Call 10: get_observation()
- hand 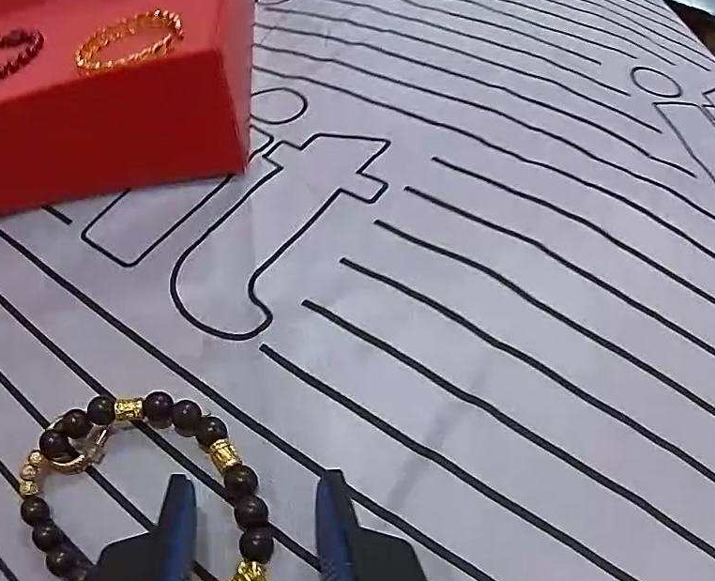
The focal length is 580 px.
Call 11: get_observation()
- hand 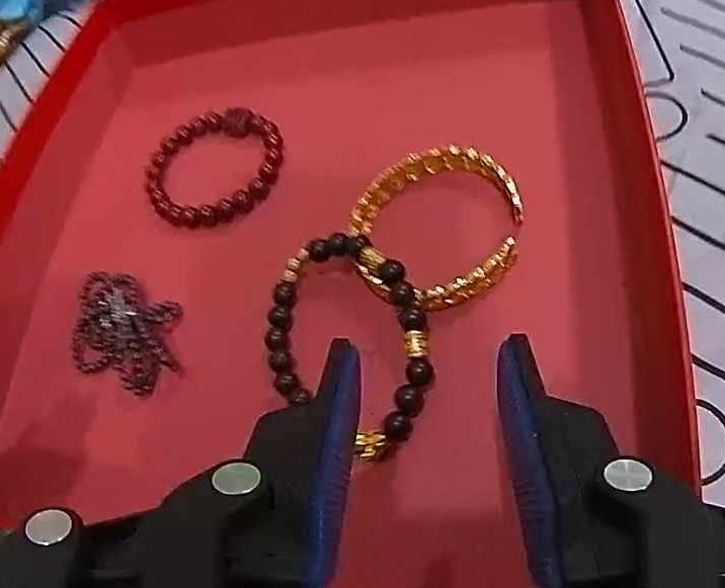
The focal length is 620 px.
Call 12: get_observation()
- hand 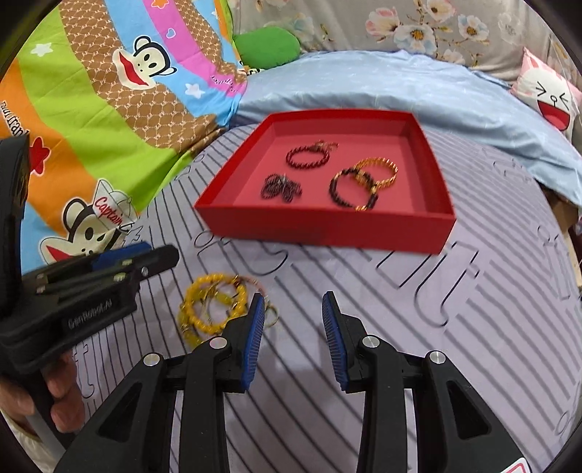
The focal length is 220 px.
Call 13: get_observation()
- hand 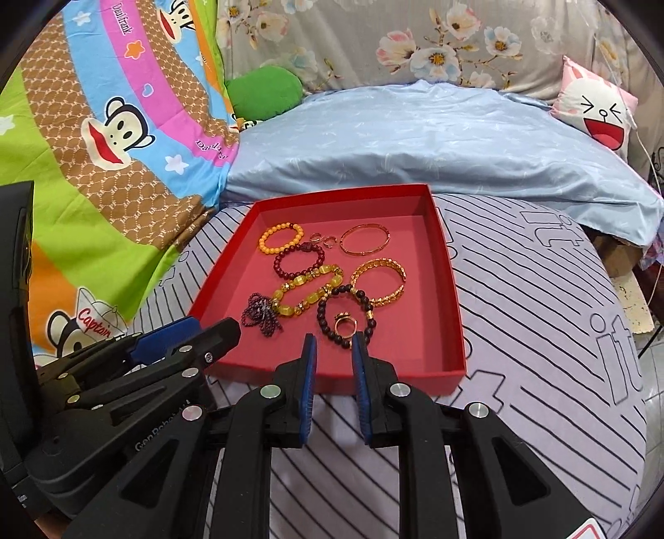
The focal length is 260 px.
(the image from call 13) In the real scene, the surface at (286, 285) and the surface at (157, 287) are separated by 25.2 centimetres, point to point.
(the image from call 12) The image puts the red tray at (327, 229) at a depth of 18.7 centimetres.
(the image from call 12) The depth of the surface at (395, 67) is 57.5 centimetres.
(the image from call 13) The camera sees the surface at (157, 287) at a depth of 35.3 centimetres.
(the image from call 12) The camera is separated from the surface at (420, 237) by 16.4 centimetres.
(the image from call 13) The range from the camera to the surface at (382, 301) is 23.6 centimetres.
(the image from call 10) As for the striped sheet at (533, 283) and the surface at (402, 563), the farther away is the striped sheet at (533, 283).
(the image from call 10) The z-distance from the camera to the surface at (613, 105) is 22.1 centimetres.
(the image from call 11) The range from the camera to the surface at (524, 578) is 14.6 centimetres.
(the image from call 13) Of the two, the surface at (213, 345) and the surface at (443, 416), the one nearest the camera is the surface at (443, 416).
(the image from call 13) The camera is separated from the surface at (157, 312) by 30.6 centimetres.
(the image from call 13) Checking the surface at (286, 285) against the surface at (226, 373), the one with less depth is the surface at (226, 373).
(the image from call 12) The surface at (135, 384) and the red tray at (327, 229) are 17.0 centimetres apart.
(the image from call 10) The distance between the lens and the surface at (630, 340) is 15.4 centimetres.
